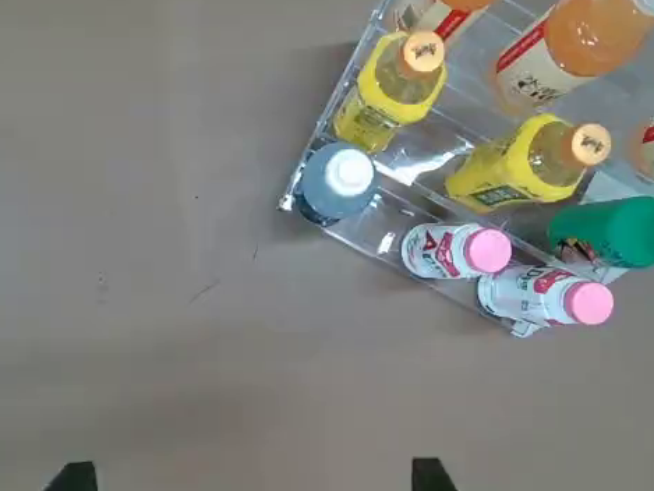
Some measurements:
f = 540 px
- Would cropping away the left half of this picture keep the green bottle at (632,230) in view?
A. yes
B. no
- A
- Which half, top or bottom, does the cap at (589,300) occupy after the frame is given a three-quarter turn anticlockwise?
A. bottom
B. top
- A
